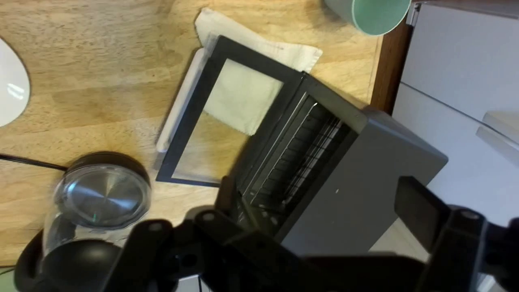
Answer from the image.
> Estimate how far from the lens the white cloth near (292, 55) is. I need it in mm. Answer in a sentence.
In this image, the depth of the white cloth near (292, 55) is roughly 526 mm.
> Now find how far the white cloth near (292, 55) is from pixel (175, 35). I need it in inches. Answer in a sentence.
Measured point to point, pixel (175, 35) and the white cloth near (292, 55) are 7.8 in apart.
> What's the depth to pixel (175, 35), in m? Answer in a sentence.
Pixel (175, 35) appears at a camera distance of 0.470 m.
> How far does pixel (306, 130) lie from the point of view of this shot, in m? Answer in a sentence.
Pixel (306, 130) is at a depth of 0.613 m.
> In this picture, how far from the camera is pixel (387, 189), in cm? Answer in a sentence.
From where the picture was taken, pixel (387, 189) is about 50.2 cm away.
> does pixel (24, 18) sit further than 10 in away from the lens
Yes
